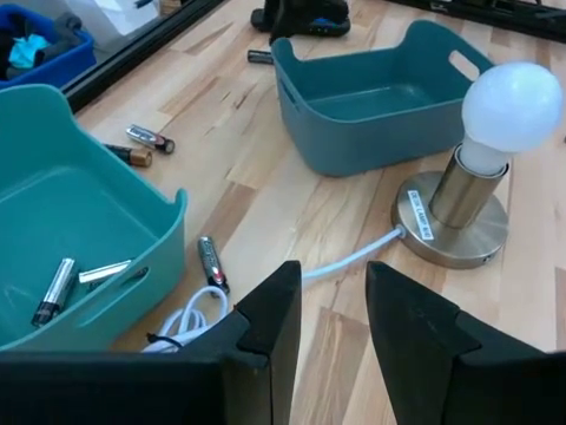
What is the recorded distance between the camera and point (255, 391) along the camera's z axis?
0.054 m

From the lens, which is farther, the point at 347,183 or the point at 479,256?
the point at 347,183

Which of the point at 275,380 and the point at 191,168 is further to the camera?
the point at 191,168

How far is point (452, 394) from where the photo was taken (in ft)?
0.187

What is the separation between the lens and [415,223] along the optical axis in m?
0.317

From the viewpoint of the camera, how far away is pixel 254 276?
0.302 m

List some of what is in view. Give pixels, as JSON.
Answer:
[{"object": "white cable", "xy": [195, 318]}]

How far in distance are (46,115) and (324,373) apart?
0.994 feet

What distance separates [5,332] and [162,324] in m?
0.100

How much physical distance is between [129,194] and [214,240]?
0.249 feet

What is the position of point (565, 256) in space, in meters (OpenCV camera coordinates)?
(0.247, 0.039, 0.321)

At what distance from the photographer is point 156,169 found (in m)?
0.372

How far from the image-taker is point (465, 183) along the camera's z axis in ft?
0.919

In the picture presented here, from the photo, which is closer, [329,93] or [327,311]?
[327,311]

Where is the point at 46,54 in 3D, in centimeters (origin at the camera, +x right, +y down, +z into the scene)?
(-99.3, -66.2, 164.1)

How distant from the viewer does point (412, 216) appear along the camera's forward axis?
0.322 metres

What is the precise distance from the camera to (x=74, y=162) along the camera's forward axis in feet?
1.162

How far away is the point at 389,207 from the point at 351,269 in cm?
7.9
